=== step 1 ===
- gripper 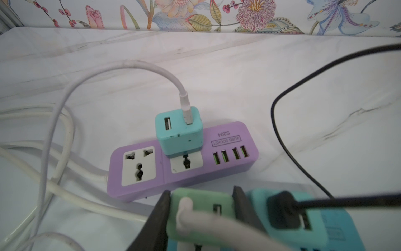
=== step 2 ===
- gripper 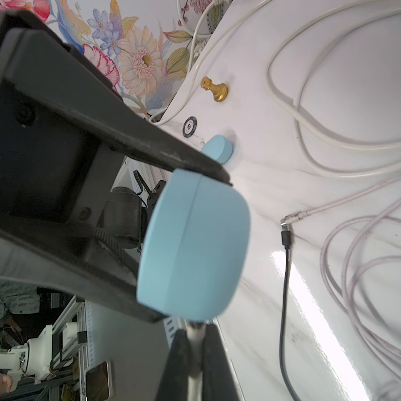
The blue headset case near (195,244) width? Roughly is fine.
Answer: About 27 millimetres, judging by the image.
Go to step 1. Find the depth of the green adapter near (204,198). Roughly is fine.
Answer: Estimated at 85 millimetres.
